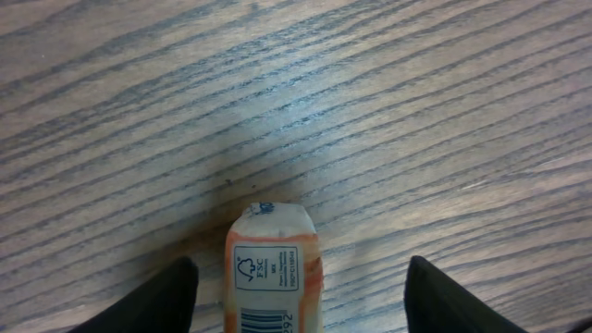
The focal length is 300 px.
> Tell me the horizontal and vertical moves to align the end effector with the snack bag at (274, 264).
Shift it 0.4 centimetres left and 2.0 centimetres up.
